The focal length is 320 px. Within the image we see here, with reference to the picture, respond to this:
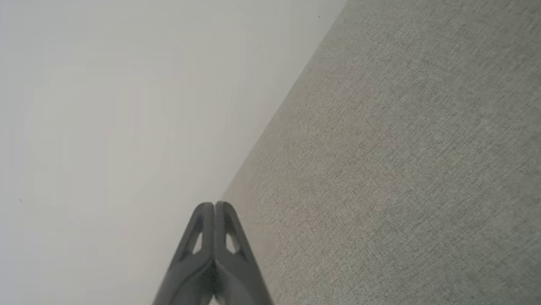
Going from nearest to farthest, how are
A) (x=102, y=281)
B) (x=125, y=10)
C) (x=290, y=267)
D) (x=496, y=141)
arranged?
(x=496, y=141) < (x=290, y=267) < (x=125, y=10) < (x=102, y=281)

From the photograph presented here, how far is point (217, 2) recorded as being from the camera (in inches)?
18.73

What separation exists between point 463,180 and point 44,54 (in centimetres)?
53.2

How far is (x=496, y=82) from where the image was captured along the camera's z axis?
179 mm

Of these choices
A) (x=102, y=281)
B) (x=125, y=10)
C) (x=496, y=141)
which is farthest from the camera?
(x=102, y=281)

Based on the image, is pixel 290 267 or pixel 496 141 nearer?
pixel 496 141

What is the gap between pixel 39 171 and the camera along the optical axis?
0.50 m

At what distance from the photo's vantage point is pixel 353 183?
0.23m

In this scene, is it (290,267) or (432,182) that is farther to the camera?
(290,267)

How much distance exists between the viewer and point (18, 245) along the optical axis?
55.9 cm

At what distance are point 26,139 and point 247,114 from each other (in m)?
0.38

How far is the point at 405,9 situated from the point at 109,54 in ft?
1.29

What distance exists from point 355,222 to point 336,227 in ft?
0.05

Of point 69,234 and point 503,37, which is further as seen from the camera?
point 69,234

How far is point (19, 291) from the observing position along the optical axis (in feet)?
1.95

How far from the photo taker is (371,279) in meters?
0.19

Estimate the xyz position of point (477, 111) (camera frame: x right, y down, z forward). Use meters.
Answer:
(0.102, -0.021, 0.181)

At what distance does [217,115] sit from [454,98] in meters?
0.38

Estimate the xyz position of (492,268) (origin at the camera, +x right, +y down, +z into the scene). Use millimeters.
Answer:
(91, 48, 150)

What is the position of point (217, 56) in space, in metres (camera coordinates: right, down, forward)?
(-0.083, -0.147, 0.496)

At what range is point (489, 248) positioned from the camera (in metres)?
0.15

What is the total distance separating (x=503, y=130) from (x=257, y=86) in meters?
0.40

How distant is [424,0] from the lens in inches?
9.84
